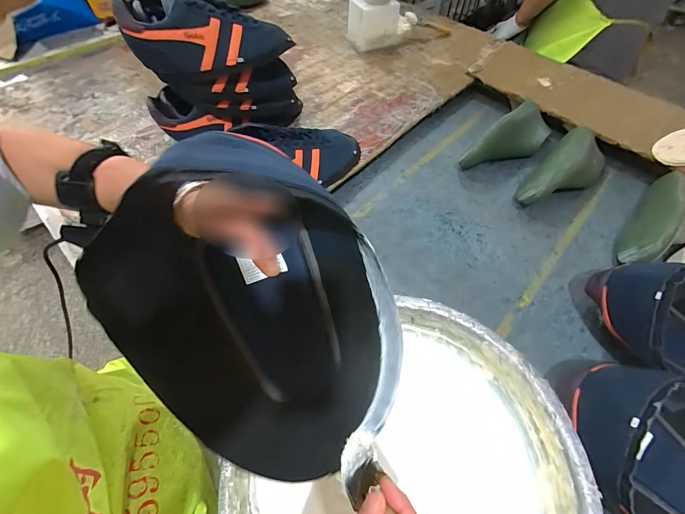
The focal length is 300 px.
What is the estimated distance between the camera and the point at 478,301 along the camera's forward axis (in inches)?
20.06

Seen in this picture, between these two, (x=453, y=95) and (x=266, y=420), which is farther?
(x=453, y=95)

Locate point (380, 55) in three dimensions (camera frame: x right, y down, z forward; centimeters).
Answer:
(10.5, -56.3, 85.0)

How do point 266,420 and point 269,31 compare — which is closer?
point 266,420

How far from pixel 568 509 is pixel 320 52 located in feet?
3.419

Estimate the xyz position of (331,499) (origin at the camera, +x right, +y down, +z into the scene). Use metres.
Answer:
(-0.011, 0.245, 0.308)

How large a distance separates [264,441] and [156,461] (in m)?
0.113

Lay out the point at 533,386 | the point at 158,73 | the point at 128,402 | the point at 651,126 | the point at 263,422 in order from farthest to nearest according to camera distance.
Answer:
the point at 651,126
the point at 158,73
the point at 533,386
the point at 128,402
the point at 263,422

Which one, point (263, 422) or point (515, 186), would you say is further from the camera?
point (515, 186)

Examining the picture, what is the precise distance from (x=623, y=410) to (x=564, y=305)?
207 mm

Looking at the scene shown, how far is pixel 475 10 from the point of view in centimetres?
157.2

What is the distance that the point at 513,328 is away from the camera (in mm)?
486

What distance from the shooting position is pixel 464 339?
1.191ft

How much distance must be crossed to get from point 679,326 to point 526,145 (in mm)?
432

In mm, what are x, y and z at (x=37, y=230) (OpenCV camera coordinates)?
(-1304, -115, 1301)

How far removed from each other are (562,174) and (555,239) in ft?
0.395

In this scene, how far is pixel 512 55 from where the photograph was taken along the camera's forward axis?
2.785ft

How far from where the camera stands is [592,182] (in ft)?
2.122

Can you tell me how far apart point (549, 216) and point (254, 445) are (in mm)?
656

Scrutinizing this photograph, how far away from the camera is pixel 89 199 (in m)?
0.280

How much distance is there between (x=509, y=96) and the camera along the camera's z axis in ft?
2.480

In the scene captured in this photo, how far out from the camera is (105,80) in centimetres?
77.1

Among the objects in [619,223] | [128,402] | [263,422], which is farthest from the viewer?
[619,223]
